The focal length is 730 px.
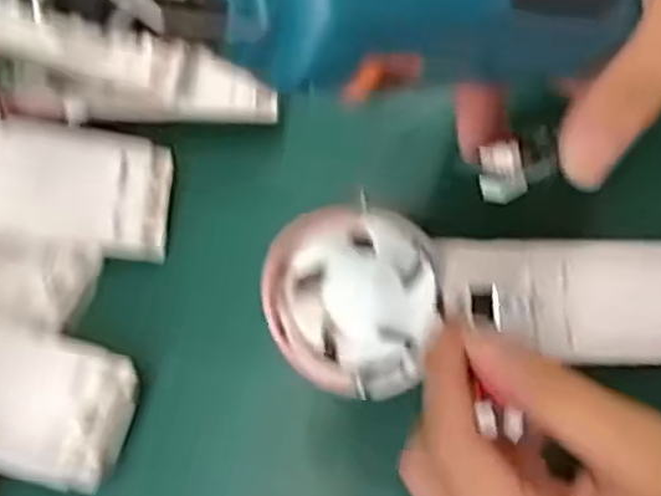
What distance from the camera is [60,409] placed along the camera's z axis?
0.257m

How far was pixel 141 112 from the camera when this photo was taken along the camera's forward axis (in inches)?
11.29

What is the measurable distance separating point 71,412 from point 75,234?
64mm

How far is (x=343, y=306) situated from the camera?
245 mm

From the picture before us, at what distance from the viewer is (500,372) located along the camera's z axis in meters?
0.227

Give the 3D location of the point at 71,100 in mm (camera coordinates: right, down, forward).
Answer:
(-96, -55, 280)

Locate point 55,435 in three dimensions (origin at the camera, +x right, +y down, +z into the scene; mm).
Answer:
(-90, 62, 253)

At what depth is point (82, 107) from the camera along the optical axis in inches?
11.07

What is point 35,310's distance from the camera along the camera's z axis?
0.284m

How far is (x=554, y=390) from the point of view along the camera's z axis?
0.222 m

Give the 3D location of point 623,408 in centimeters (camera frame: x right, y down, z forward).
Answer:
(8.9, 4.9, 21.8)

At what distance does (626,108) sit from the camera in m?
0.208

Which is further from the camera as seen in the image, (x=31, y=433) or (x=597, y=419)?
(x=31, y=433)

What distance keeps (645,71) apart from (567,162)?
0.118ft

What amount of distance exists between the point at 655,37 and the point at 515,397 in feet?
0.381

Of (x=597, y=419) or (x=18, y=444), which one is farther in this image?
(x=18, y=444)

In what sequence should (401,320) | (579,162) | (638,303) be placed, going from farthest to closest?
(638,303) → (401,320) → (579,162)

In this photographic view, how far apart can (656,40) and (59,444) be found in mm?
229

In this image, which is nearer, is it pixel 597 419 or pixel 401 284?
pixel 597 419

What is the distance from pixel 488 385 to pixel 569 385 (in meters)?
0.025

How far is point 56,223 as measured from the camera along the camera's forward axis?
0.908 feet

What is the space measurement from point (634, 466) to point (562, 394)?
0.029 metres

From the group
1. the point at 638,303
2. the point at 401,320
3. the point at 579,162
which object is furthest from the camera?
the point at 638,303
